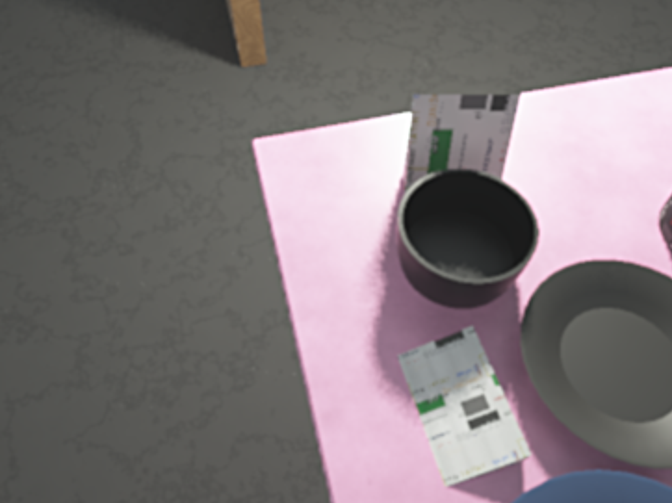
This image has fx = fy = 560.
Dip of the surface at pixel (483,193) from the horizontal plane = 85°
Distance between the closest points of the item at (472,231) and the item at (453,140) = 2.3 cm
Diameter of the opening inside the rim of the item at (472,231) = 10.7 cm
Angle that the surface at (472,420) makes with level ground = 18°
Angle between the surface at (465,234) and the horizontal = 0°
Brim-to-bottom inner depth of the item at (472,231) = 4.9 cm
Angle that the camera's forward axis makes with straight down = 33°
